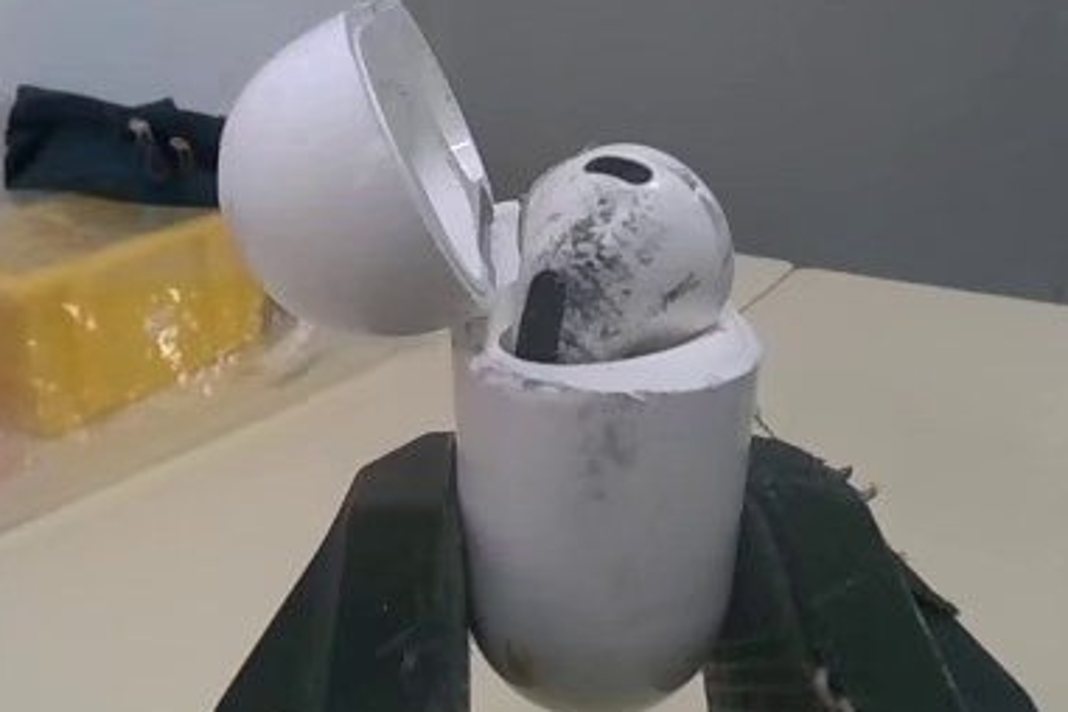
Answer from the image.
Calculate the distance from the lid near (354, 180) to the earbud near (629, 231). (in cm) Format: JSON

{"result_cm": 1.7}

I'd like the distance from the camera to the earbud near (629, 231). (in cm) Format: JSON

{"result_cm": 7.0}

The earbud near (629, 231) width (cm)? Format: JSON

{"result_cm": 1.4}

